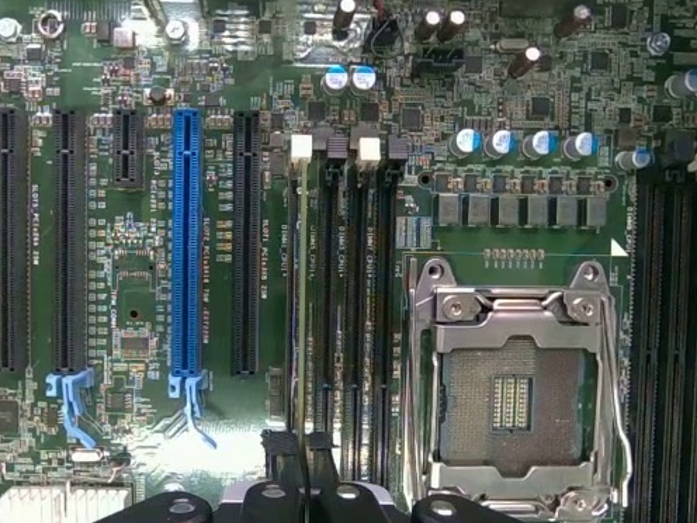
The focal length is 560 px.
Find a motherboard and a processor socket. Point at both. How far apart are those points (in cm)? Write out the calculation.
Motherboard: at (187, 224), depth ≈ 18.9 cm
Processor socket: at (512, 364), depth ≈ 19.6 cm
Difference in the image plane ≈ 12.4 cm
Depth difference = 19.6 - 18.9 = 0.7 cm
Straight-line distance = sqrt(difference in the image plane^2 + depth difference^2) = sqrt(12.4^2 + 0.7^2) = 12.4 cm
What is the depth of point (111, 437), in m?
0.199
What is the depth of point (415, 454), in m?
0.198
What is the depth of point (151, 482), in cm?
19.9
